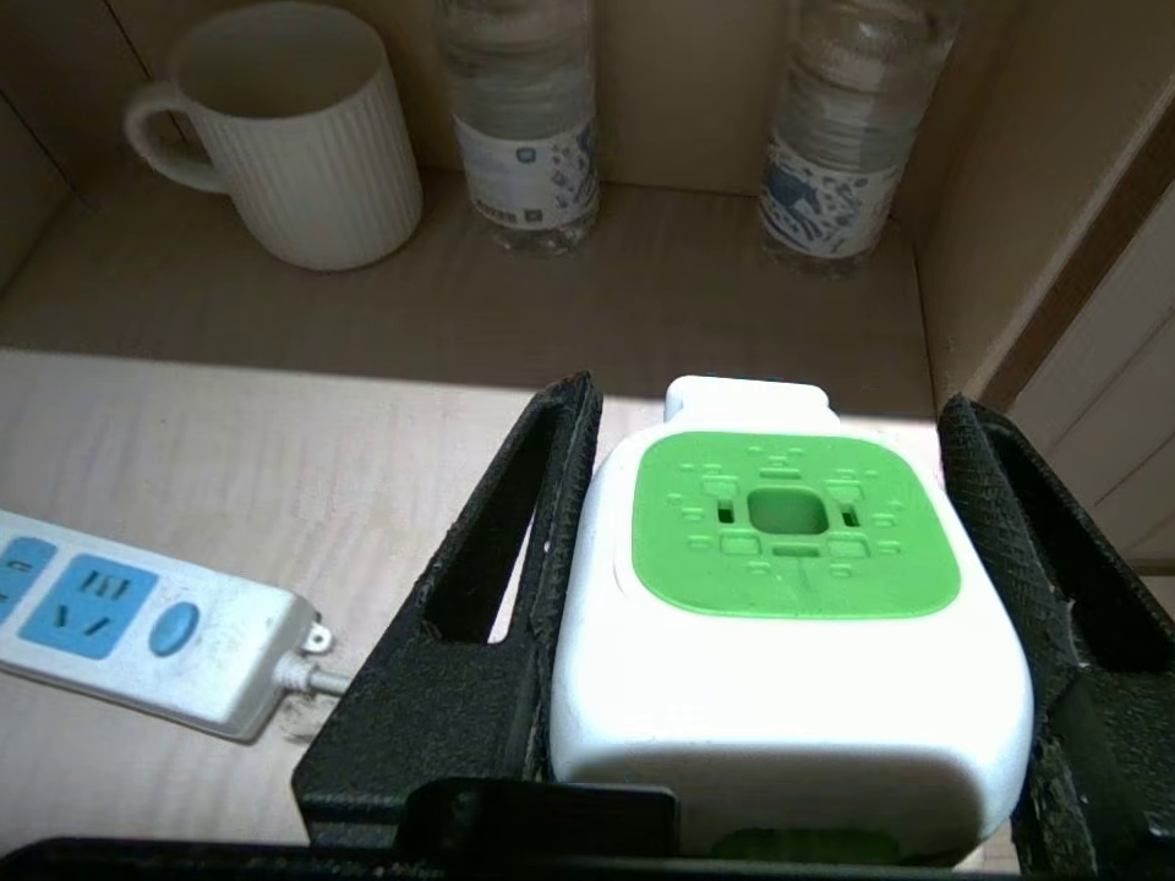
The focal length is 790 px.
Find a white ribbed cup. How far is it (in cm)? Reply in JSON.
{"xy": [280, 87], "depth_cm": 37.5}
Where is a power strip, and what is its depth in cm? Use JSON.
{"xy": [52, 603], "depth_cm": 27.3}
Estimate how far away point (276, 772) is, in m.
0.277
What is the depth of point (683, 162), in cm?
44.0
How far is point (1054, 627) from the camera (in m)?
0.077
